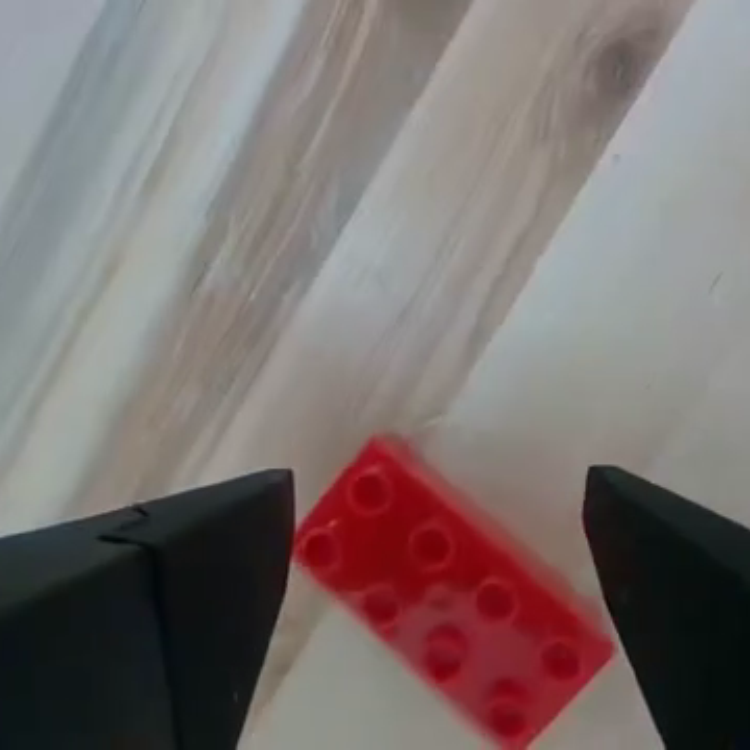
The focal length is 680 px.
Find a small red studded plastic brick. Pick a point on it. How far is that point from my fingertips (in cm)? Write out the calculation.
Where the fingertips would meet: pixel (438, 499), depth ≈ 11.0 cm
Small red studded plastic brick: pixel (453, 617), depth ≈ 13.3 cm
Forward = object depth - fingertip depth = 13.3 - 11.0 = 2.3 cm
Right of the fingertips ≈ 0.5 cm
Down from the fingertips ≈ 2.7 cm
Distance = sqrt(forward^2 + right^2 + down^2) = sqrt(2.3^2 + 0.5^2 + 2.7^2) = 3.6 cm
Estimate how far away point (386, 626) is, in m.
0.13
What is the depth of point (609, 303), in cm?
14.7
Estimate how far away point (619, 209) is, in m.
0.15
